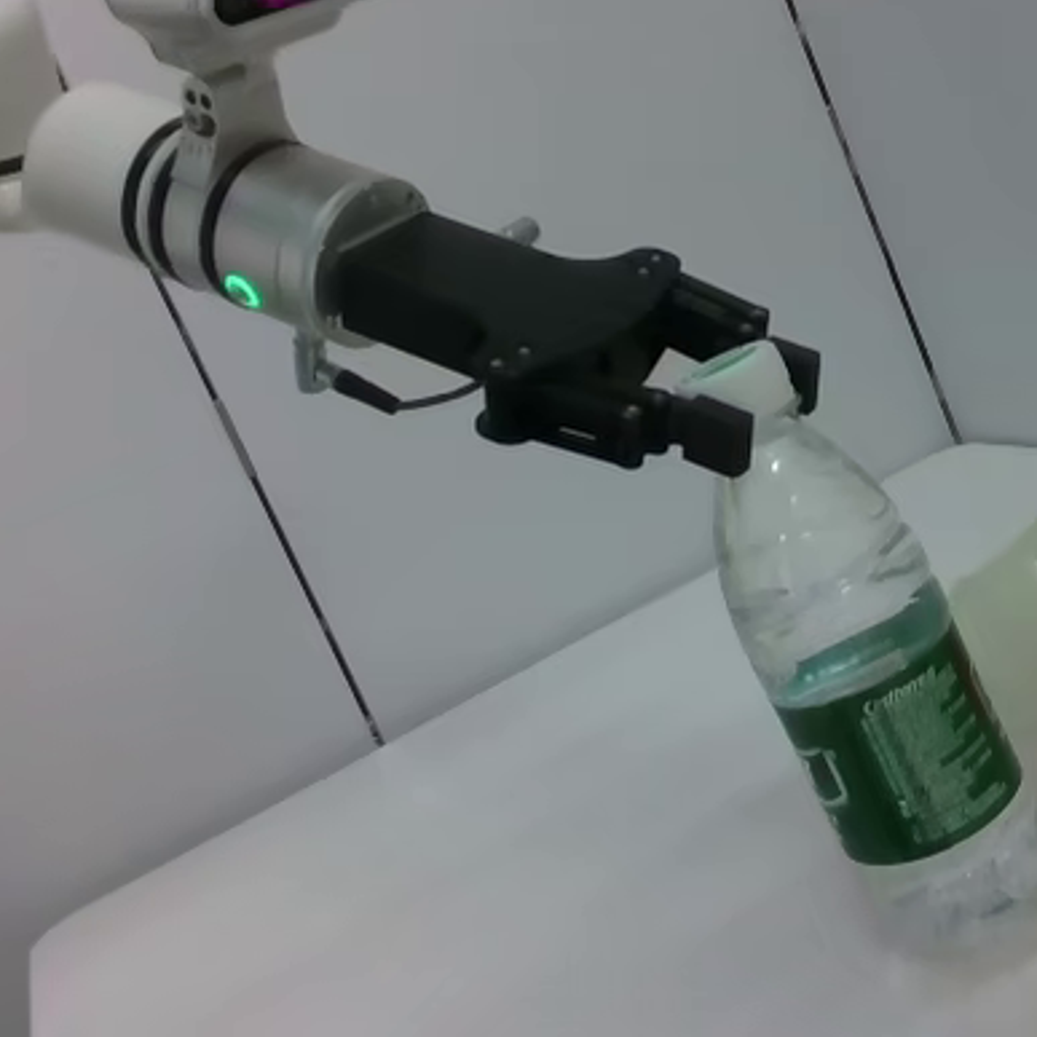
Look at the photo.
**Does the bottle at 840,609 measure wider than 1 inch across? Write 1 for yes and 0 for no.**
1

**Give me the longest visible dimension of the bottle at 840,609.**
7.6 inches

